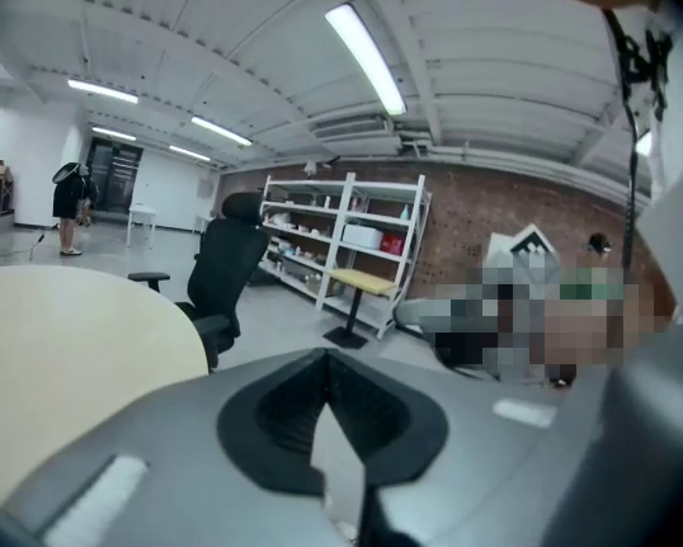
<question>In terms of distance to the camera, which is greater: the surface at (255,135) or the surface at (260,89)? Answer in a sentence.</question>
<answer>The surface at (255,135) is deeper.</answer>
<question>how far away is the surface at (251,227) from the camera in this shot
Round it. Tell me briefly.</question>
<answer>Estimated at 92 cm.</answer>
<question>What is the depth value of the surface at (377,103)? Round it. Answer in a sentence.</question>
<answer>I'd estimate 177 cm.</answer>
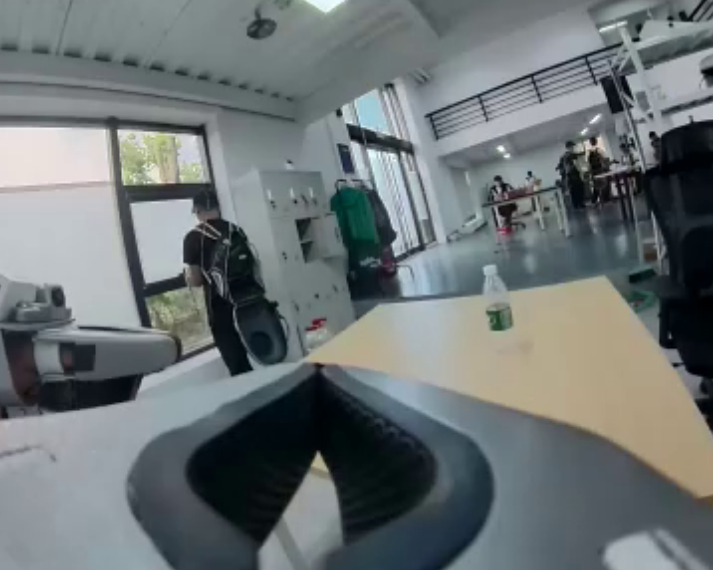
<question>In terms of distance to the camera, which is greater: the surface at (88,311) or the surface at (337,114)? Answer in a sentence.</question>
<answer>The surface at (337,114) is deeper.</answer>
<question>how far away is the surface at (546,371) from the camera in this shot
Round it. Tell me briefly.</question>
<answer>Estimated at 62 cm.</answer>
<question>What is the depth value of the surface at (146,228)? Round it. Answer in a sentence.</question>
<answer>I'd estimate 210 cm.</answer>
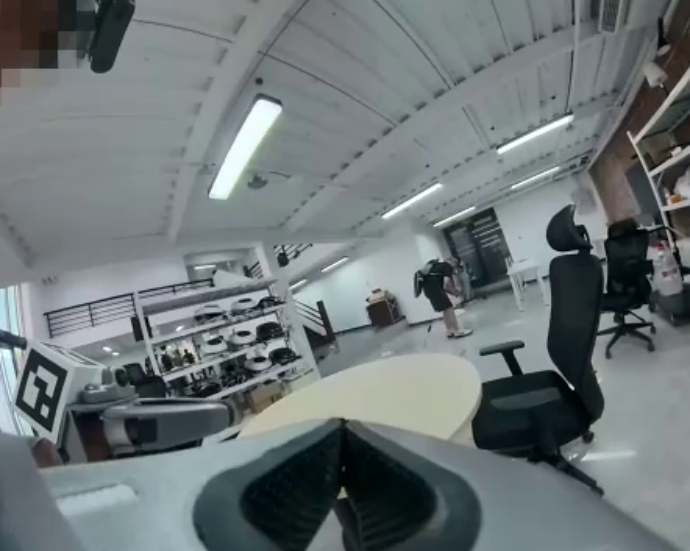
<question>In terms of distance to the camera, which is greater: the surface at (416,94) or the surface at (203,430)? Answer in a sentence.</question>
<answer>The surface at (416,94) is deeper.</answer>
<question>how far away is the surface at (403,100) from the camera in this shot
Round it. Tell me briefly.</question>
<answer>Estimated at 210 cm.</answer>
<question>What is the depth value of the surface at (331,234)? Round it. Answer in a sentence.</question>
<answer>I'd estimate 477 cm.</answer>
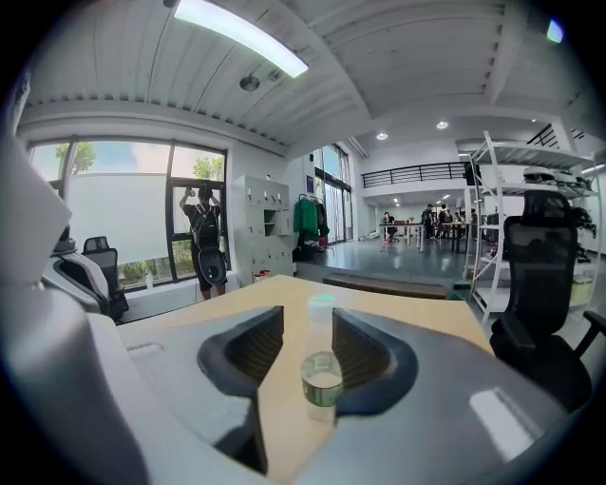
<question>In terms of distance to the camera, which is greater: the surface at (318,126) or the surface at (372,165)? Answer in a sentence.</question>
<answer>The surface at (372,165) is deeper.</answer>
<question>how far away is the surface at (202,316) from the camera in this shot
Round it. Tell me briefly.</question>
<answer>Estimated at 44 cm.</answer>
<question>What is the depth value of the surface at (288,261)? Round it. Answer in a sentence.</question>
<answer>I'd estimate 241 cm.</answer>
